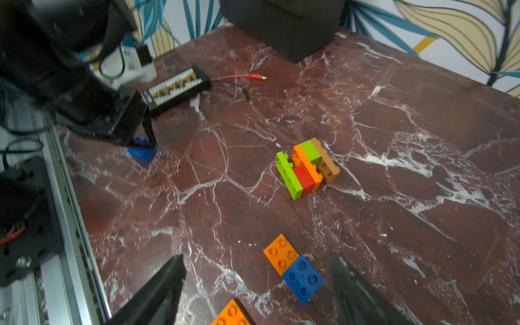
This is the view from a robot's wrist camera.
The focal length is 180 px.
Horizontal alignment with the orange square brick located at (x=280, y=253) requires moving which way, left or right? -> right
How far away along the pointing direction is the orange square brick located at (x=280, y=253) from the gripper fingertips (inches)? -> 4
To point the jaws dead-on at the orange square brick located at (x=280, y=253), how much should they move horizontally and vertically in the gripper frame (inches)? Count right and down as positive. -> [1, 4]
